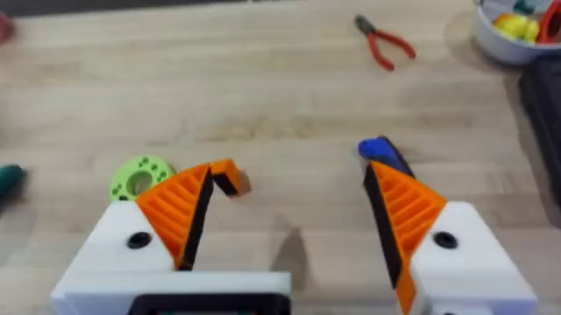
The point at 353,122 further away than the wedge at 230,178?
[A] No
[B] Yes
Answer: B
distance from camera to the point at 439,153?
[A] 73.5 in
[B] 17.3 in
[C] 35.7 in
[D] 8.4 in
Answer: B
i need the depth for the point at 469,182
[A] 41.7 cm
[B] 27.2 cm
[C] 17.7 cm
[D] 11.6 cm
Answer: A
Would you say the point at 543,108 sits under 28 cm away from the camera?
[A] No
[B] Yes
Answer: A
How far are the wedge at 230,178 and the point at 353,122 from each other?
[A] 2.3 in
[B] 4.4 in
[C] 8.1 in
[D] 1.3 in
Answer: C
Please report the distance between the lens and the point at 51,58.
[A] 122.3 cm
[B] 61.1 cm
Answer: B
